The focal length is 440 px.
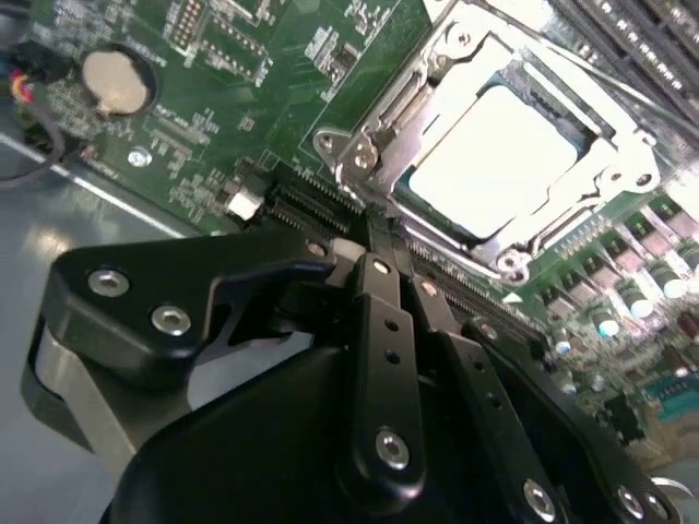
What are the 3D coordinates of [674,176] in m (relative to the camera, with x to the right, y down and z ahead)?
(0.111, -0.028, 0.146)

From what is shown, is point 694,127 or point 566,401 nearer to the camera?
point 566,401

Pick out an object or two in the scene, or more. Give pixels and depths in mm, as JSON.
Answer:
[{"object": "green board", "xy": [229, 108], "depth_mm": 145}, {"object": "cpu cover", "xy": [377, 131], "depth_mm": 140}]

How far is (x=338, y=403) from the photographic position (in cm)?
7.5

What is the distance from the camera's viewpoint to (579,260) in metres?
0.170

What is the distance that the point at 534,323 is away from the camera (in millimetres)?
193

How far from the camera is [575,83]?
0.129 metres

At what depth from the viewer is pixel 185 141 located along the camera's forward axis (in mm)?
153

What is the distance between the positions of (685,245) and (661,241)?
1.6 centimetres

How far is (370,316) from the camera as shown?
0.091 m

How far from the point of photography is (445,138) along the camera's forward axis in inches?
5.38

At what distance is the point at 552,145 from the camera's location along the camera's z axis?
13.5 cm

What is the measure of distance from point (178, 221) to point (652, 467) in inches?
9.57

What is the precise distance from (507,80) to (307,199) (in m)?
0.076

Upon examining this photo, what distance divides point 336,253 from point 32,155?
0.387ft

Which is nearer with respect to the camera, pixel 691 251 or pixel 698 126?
pixel 698 126

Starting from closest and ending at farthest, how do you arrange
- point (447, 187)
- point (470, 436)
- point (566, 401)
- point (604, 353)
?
1. point (470, 436)
2. point (566, 401)
3. point (447, 187)
4. point (604, 353)

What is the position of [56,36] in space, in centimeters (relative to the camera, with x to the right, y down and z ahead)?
(-9.2, -7.1, 13.5)
